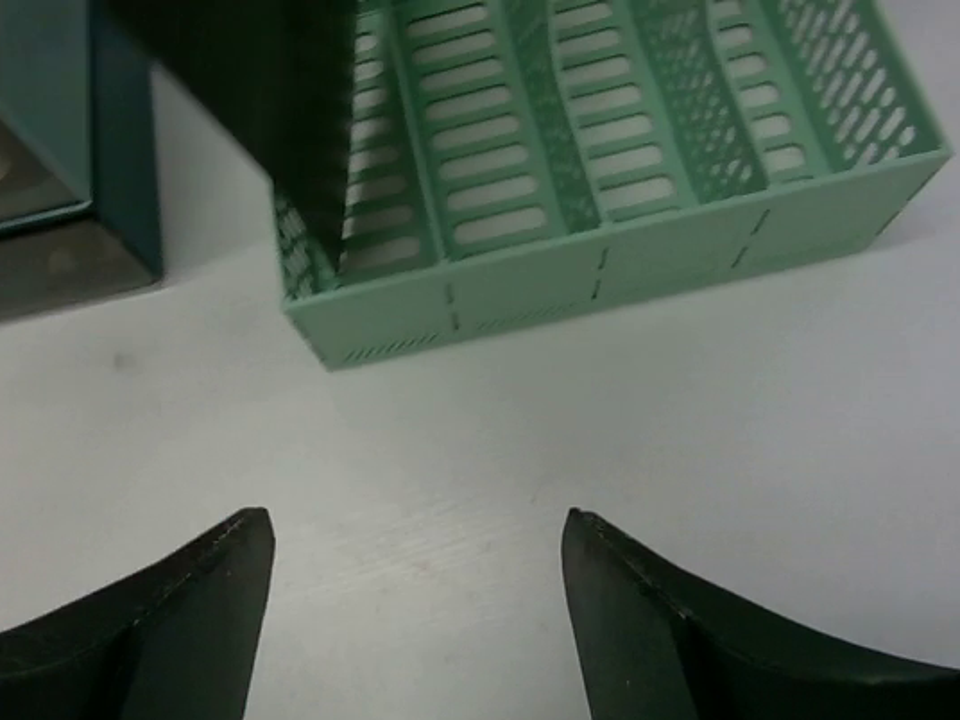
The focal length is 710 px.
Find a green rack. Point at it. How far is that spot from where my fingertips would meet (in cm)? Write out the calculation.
Where the fingertips would meet: pixel (412, 525), depth ≈ 14.9 cm
Green rack: pixel (565, 156), depth ≈ 43.5 cm
Forward = object depth - fingertip depth = 43.5 - 14.9 = 28.6 cm
Right of the fingertips ≈ 9.4 cm
Down from the fingertips ≈ -18.8 cm
Distance = √(forward² + right² + down²) = √(28.6² + 9.4² + (-18.8)²) = 35.5 cm
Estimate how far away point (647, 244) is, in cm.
35.8
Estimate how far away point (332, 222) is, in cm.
39.6
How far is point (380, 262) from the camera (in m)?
0.444
